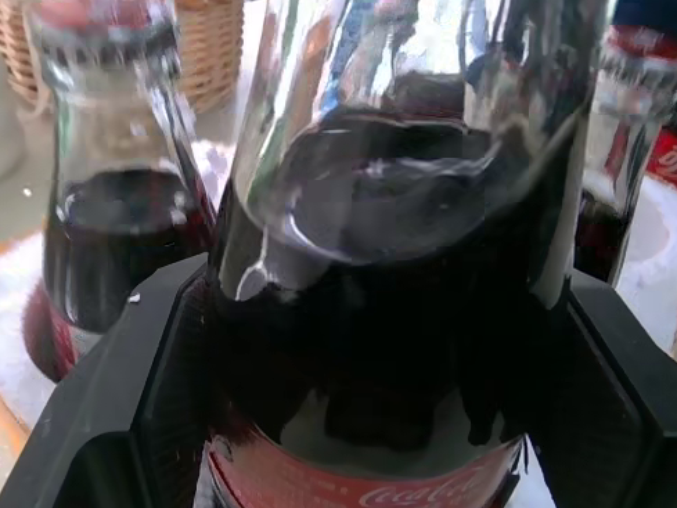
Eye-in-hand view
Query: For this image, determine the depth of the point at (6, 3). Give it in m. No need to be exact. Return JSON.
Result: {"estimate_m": 0.35}
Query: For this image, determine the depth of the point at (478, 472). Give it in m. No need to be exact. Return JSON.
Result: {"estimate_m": 0.08}
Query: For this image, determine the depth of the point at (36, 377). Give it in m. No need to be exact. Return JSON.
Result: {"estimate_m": 0.14}
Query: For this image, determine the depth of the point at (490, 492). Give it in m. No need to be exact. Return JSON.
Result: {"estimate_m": 0.08}
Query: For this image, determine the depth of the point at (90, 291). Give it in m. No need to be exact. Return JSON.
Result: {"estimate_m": 0.13}
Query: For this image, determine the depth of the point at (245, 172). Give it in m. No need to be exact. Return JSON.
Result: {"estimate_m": 0.07}
